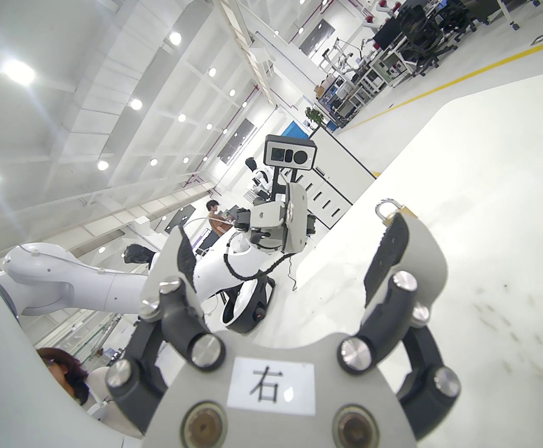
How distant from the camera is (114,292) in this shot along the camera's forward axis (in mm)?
389

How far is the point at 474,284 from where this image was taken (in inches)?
7.44

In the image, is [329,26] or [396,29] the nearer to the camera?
[396,29]

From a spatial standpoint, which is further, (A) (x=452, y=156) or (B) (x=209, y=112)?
(B) (x=209, y=112)

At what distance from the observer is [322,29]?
4.958m

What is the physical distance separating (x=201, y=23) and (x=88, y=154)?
272.4 cm

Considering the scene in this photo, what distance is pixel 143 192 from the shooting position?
4929 mm

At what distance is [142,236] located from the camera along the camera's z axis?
4558 mm

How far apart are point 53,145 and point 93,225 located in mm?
1904

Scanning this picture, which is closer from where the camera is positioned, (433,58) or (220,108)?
(433,58)

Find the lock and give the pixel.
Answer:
[392,209]

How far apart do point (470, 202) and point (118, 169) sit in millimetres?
4942

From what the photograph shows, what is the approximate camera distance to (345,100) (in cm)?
497.5

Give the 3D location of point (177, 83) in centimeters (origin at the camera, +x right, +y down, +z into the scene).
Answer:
(-175.7, -231.5, 362.6)

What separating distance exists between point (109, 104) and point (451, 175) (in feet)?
13.057

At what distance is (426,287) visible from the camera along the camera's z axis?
0.072m

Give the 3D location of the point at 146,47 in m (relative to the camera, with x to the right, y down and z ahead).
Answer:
(-1.763, -2.253, 2.664)

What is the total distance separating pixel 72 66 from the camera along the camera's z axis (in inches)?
85.18
